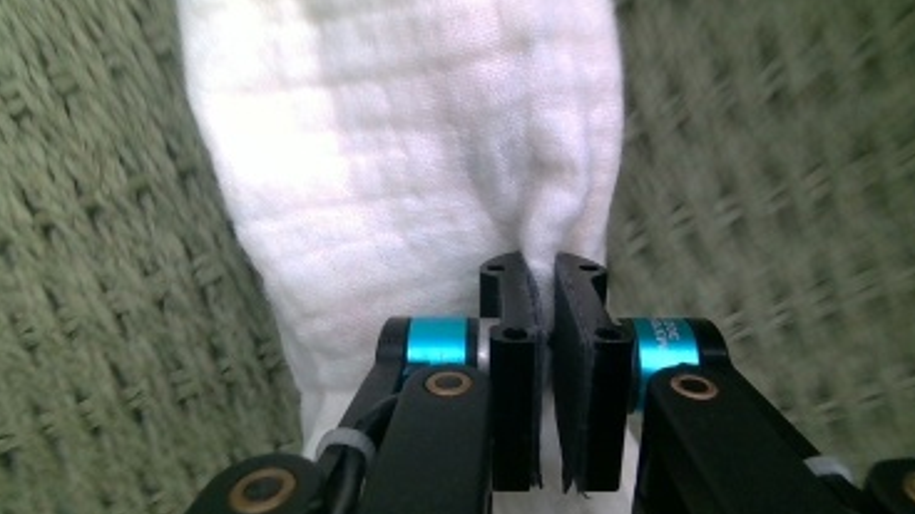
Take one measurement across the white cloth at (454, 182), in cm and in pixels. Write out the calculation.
Actual size ≈ 6.7 cm
Edges: (231, 214), (617, 159)
Size in pixels = √((617 - 231)² + (214 - 159)²) = 390 px
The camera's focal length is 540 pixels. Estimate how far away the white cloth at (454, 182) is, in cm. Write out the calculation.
Depth = focal length · actual size / size in pixels = 540 · 6.7 / 390 = 9.3 cm
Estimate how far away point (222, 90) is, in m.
0.087
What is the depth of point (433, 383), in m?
0.071
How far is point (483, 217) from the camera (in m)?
0.095
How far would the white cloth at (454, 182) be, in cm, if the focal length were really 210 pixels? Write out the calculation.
Depth = focal length · actual size / size in pixels = 210 · 6.7 / 390 = 3.6 cm
